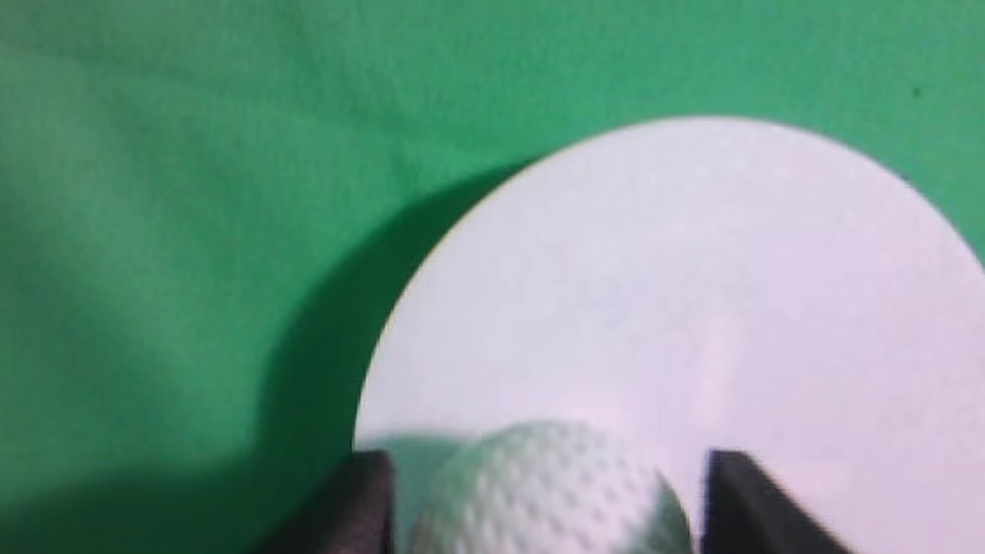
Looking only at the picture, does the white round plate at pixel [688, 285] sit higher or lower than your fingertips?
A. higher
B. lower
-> A.
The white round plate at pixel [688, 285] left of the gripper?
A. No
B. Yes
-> A.
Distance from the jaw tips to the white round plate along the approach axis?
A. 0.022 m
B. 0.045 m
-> B.
